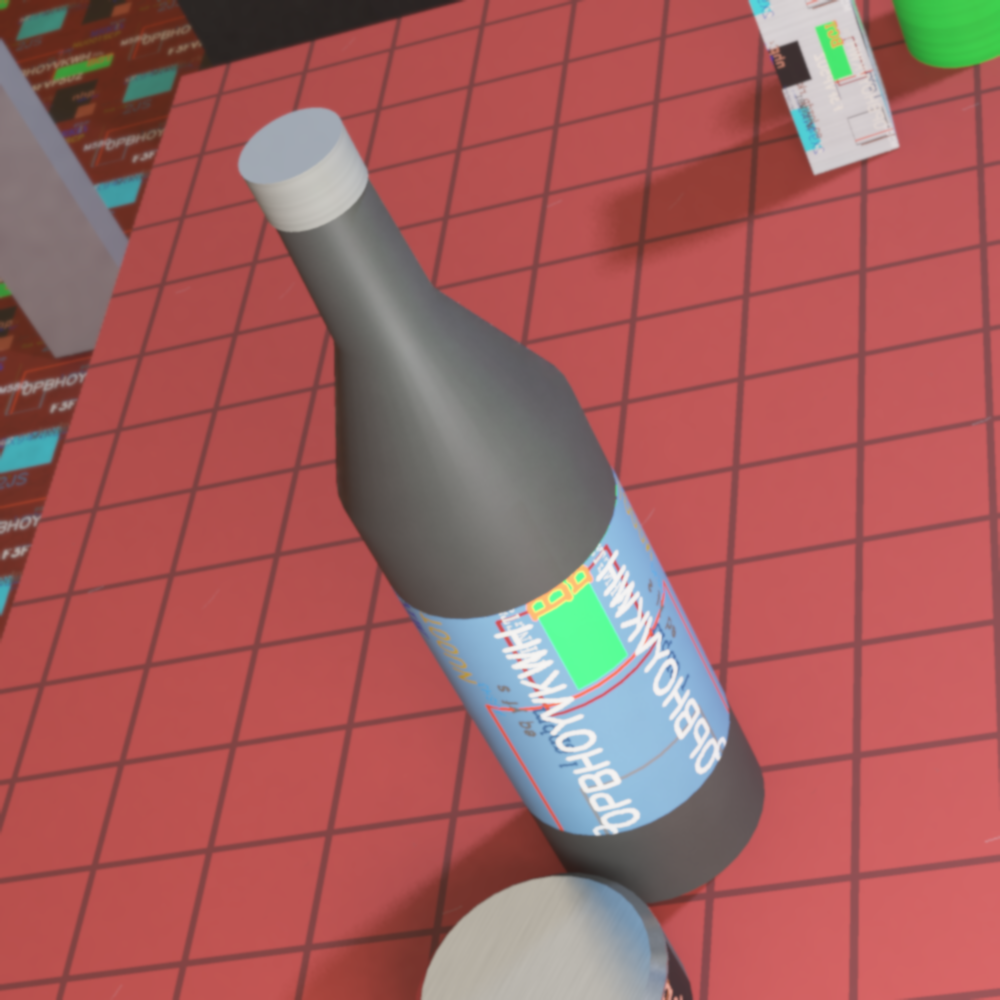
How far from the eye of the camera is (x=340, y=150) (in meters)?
0.648

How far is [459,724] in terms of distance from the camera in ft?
2.997

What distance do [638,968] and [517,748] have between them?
7.7 cm

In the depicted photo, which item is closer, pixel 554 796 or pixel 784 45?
pixel 554 796

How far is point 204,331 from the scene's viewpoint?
3.756 feet

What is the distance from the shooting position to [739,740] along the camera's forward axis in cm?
82.0

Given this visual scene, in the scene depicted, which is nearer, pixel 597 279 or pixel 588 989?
pixel 588 989

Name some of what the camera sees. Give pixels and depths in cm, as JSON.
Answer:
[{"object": "bottle", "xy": [511, 543], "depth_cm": 70.9}]

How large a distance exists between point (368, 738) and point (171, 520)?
18.0 cm

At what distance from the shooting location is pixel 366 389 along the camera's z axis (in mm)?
691

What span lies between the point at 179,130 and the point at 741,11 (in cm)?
30.3

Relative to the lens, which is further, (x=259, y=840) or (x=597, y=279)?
(x=597, y=279)

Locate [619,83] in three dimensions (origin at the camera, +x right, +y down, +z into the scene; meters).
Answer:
(0.056, -0.194, 1.156)

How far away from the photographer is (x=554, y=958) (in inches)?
30.69

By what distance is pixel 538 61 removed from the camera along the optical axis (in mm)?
1194

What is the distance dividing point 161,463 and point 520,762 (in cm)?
35.7

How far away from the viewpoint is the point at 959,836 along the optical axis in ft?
2.614

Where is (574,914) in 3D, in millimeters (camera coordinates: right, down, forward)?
(24, 132, 788)
